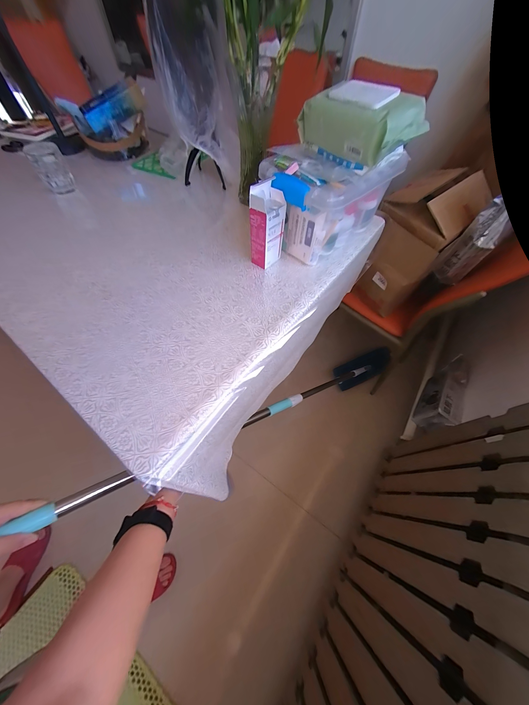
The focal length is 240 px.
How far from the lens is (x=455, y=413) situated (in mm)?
820

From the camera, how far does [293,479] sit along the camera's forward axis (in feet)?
4.646

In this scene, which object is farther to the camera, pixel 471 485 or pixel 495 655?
pixel 471 485

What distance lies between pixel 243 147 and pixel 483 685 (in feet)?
3.135

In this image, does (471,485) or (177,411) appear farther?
(471,485)

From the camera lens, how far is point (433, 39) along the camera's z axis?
850 millimetres

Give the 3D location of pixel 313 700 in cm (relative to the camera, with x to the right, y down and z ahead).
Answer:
(10.6, 75.3, 50.8)

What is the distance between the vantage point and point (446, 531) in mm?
426

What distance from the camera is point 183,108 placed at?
51.5cm

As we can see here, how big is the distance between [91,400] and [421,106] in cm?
67.8

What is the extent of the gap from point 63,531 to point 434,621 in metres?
1.569

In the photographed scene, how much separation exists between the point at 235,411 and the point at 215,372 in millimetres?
119

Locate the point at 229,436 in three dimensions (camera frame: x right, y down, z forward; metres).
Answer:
(-0.077, 0.183, 0.511)

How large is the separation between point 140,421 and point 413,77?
1.558 m

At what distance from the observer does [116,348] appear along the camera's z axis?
405 mm

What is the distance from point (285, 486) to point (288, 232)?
138.3cm

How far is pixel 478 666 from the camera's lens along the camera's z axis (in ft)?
0.913

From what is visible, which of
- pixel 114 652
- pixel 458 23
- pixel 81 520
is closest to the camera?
pixel 114 652

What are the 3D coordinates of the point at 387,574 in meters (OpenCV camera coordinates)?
(0.265, 0.477, 0.506)

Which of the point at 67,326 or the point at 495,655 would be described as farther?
the point at 67,326

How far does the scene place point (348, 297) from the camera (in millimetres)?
866

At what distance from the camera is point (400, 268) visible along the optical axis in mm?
704

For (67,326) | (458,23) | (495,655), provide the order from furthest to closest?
(458,23) → (67,326) → (495,655)
